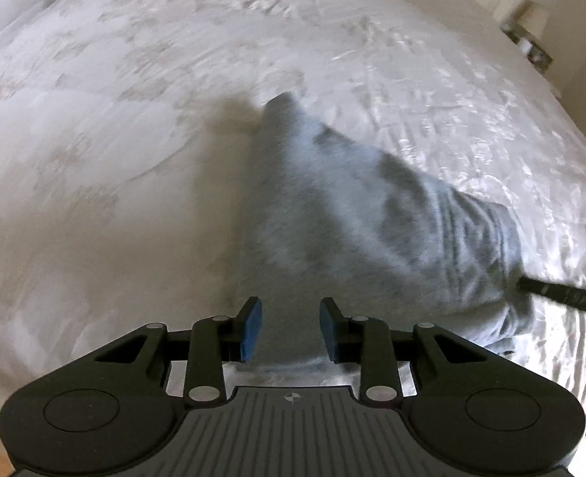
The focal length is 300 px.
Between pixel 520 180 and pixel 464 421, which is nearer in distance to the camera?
pixel 464 421

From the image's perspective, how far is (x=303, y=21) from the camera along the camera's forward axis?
441 mm

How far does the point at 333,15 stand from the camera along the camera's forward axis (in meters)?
0.487

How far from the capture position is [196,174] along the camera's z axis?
0.247 meters

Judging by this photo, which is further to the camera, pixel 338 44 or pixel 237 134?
pixel 338 44

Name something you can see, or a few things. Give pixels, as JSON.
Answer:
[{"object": "pants", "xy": [375, 225]}]

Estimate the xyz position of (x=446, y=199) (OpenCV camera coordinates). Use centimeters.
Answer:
(15.4, -3.9, 27.4)

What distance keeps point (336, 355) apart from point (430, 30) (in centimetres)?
86.9

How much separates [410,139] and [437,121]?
0.091 metres

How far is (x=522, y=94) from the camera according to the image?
0.622m

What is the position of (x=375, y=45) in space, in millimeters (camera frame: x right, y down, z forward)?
(150, -353, 458)

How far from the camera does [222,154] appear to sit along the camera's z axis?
0.263m

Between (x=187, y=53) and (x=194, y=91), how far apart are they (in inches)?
3.52

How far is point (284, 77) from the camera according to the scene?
0.342m

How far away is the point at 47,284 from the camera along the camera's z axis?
0.169 meters

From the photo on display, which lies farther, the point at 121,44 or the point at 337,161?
the point at 121,44

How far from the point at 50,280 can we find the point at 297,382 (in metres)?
0.195

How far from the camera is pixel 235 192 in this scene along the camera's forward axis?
249 mm
